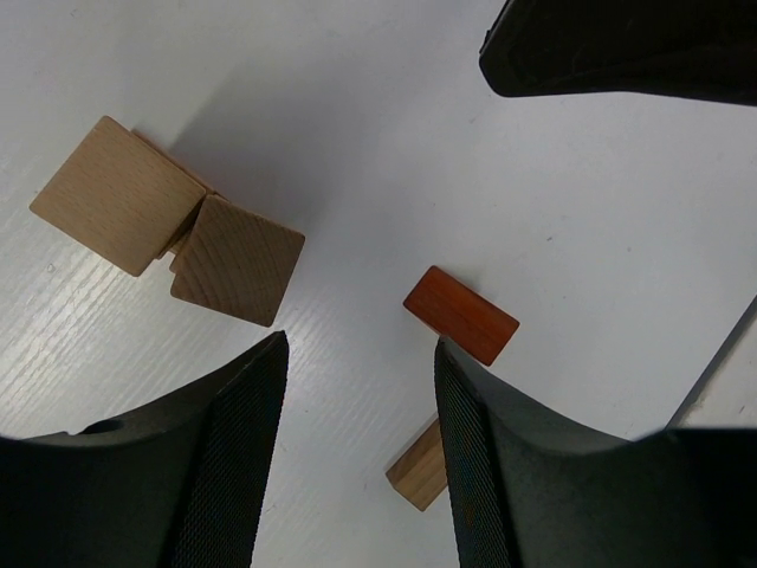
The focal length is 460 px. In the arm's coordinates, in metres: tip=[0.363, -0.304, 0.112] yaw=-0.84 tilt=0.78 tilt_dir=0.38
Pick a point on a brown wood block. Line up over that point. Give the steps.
Brown wood block: pixel (445, 304)
Where the gripper would land: (305, 291)
Offset right in the picture ≈ 0.076 m
Offset up in the picture ≈ -0.009 m
Picture right, in the arm's axes = (cos(yaw), sin(yaw)) = (cos(-0.84), sin(-0.84)) = (0.667, -0.745)
Picture up, in the arm's axes = (-sin(yaw), cos(yaw)) = (0.745, 0.667)
Move = offset right · picture right + offset up · picture up = 0.076 · (0.667, -0.745) + (-0.009) · (0.745, 0.667) = (0.044, -0.063) m
Target = tip + move = (0.363, -0.304) + (0.044, -0.063) = (0.407, -0.367) m
Distance to move = √(0.044² + (-0.063)²) = 0.077 m
Lined up already (within 0.02 m)? 0.077 ≥ 0.02, so no
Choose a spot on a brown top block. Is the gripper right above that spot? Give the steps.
Brown top block: pixel (116, 195)
Where the gripper would land: (305, 291)
Offset right in the picture ≈ -0.066 m
Offset up in the picture ≈ 0.045 m
Picture right, in the arm's axes = (cos(yaw), sin(yaw)) = (cos(-0.84), sin(-0.84)) = (0.667, -0.745)
Picture up, in the arm's axes = (-sin(yaw), cos(yaw)) = (0.745, 0.667)
Move = offset right · picture right + offset up · picture up = -0.066 · (0.667, -0.745) + 0.045 · (0.745, 0.667) = (-0.010, 0.079) m
Target = tip + move = (0.363, -0.304) + (-0.010, 0.079) = (0.353, -0.225) m
Distance to move = √((-0.010)² + 0.079²) = 0.080 m
Lined up (within 0.02 m)? 0.080 ≥ 0.02, so no
